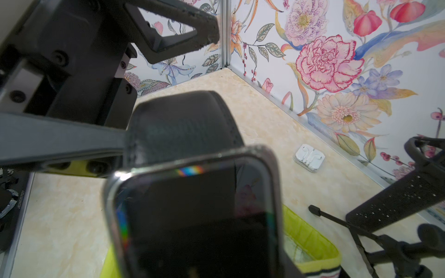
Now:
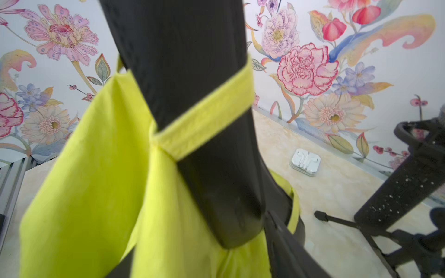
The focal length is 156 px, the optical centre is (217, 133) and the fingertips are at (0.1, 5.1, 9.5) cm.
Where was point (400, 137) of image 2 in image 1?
[409, 152]
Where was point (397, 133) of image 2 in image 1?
[407, 148]
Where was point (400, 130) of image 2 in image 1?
[410, 146]
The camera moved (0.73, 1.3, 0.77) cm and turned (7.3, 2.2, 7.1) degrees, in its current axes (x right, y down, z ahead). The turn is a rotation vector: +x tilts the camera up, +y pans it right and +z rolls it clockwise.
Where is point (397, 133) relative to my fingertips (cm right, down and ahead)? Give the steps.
In image 1: (407, 148)
Lens distortion: small, but non-square pixels can throw off triangulation
Estimated depth ≈ 20.5 cm
Right of the camera = (x − centre x) × depth / focal length = (397 − 217) × 20.5 / 156 = 23.7 cm
Down from the camera = (y − centre y) × depth / focal length = (133 − 133) × 20.5 / 156 = 0.0 cm
From the fingertips = (right, down, depth) − fingertips = (23.7, 0.0, 20.5) − (0.1, 5.1, 9.5) = (23.6, -5.1, 11.0) cm
Between the fingers? no
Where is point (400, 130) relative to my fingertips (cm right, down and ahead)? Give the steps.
In image 1: (410, 146)
Lens distortion: small, but non-square pixels can throw off triangulation
Estimated depth ≈ 20.3 cm
Right of the camera = (x − centre x) × depth / focal length = (400 − 217) × 20.3 / 156 = 23.8 cm
Down from the camera = (y − centre y) × depth / focal length = (130 − 133) × 20.3 / 156 = -0.4 cm
From the fingertips = (right, down, depth) − fingertips = (23.8, -0.4, 20.3) − (0.1, 5.1, 9.5) = (23.7, -5.5, 10.8) cm
Between the fingers? no
